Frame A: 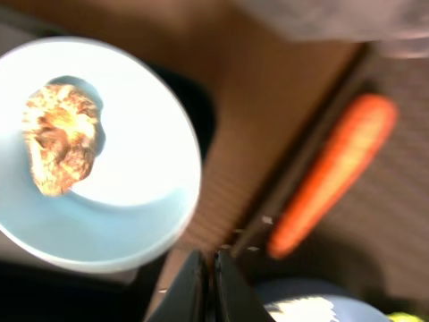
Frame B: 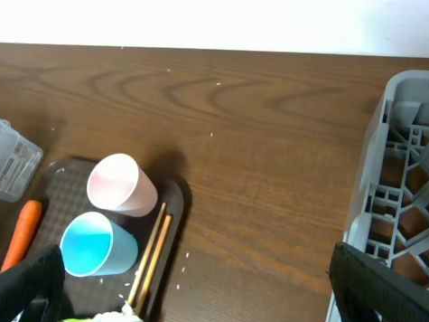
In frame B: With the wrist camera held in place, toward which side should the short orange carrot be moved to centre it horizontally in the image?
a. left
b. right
b
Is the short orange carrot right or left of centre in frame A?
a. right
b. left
a
